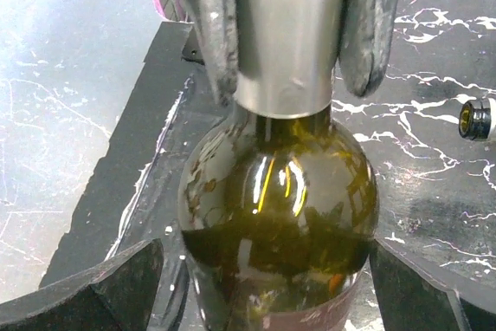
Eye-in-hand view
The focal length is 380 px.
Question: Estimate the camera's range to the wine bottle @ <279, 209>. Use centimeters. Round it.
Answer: approximately 10 cm

